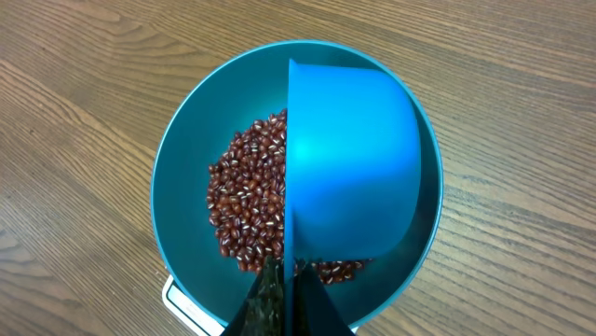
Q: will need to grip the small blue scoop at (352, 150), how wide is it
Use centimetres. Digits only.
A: 4.5
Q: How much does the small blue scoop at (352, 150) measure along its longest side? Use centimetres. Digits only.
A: 7.2
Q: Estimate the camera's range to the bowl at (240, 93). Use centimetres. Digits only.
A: 21.3
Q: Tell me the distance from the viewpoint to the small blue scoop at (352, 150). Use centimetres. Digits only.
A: 9.5
